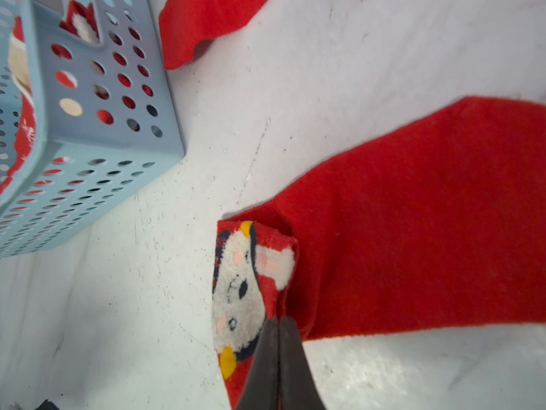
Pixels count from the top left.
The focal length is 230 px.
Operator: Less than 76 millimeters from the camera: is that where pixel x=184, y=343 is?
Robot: No
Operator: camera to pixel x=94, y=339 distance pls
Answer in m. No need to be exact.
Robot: Pixel x=94, y=339 sits about 0.26 meters away.
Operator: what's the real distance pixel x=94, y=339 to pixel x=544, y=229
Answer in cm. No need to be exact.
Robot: Around 37 centimeters, point to point.
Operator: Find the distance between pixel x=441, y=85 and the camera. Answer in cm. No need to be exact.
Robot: It's roughly 10 centimeters from the lens.
